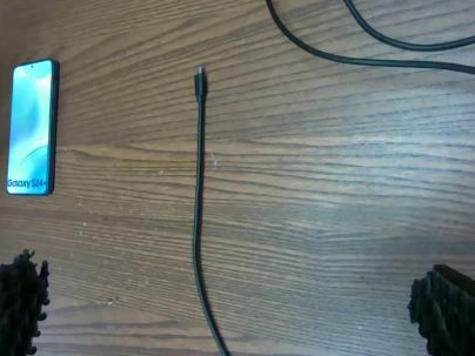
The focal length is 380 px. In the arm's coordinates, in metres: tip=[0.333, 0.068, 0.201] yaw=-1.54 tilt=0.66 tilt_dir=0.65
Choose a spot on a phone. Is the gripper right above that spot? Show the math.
Phone: pixel (35, 74)
Spot straight below the gripper: (357, 214)
Gap right in the picture ≈ -0.365 m
Gap up in the picture ≈ 0.148 m
Picture right, in the arm's axes = (cos(yaw), sin(yaw)) = (cos(-1.54), sin(-1.54)) = (0.031, -1.000)
Picture up, in the arm's axes = (-sin(yaw), cos(yaw)) = (1.000, 0.031)
Move = gap right × picture right + gap up × picture up = -0.365 × (0.031, -1.000) + 0.148 × (1.000, 0.031) = (0.137, 0.370) m
Goal = tip + move = (0.333, 0.068) + (0.137, 0.370) = (0.470, 0.438) m
Length of the move = √(0.137² + 0.370²) = 0.395 m
Lined up (within 0.02 m)? 0.395 ≥ 0.02, so no
